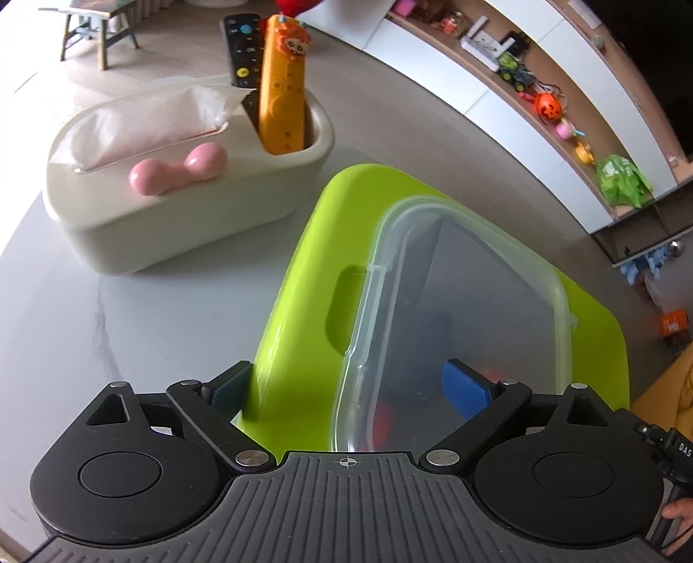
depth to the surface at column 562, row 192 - 161.9 cm
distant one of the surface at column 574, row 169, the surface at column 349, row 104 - The surface at column 574, row 169
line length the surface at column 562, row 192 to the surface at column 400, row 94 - 116.3 cm
